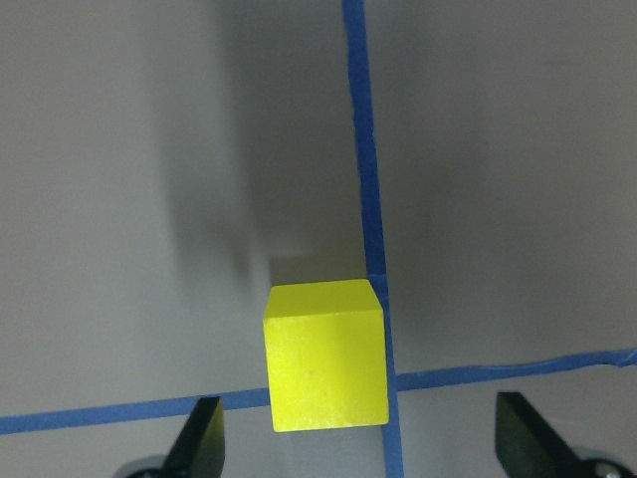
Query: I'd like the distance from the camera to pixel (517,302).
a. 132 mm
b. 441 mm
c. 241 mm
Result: c.
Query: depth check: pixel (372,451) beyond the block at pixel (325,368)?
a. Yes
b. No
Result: a.
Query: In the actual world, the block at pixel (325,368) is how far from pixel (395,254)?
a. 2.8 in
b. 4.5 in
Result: a.
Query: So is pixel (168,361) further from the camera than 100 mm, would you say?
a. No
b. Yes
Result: b.
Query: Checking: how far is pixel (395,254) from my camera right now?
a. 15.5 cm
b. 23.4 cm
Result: b.
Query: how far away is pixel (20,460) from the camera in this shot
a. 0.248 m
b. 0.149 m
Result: a.
